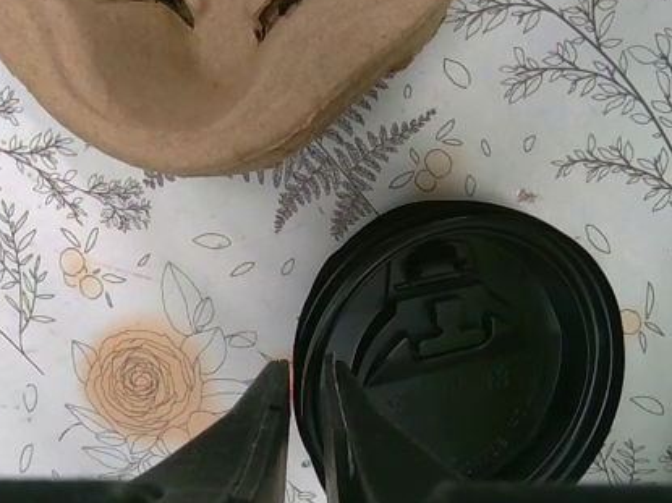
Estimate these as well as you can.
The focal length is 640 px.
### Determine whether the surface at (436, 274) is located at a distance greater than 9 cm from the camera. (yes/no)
Yes

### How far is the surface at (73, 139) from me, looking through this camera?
21 cm

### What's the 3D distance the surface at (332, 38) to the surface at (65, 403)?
17 cm

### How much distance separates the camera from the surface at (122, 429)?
22 cm

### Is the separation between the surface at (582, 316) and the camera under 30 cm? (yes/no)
Yes

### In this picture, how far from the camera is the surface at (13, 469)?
23 cm

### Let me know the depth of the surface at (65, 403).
22 cm

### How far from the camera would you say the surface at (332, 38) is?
13 cm

